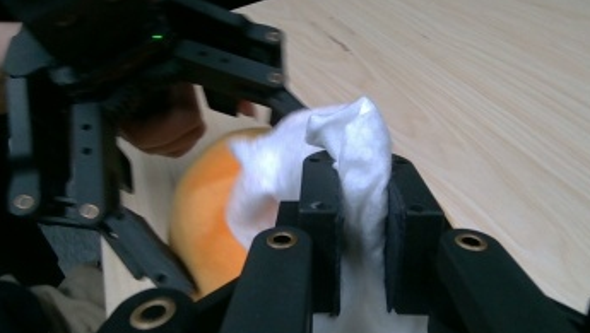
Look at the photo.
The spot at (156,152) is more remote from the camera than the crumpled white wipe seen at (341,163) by 12 cm.
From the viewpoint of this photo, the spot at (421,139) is 28 cm away.
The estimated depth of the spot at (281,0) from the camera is 50 cm.
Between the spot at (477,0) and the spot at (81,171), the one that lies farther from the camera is the spot at (477,0).
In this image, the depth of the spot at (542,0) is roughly 40 cm.
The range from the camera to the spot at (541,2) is 40 cm.
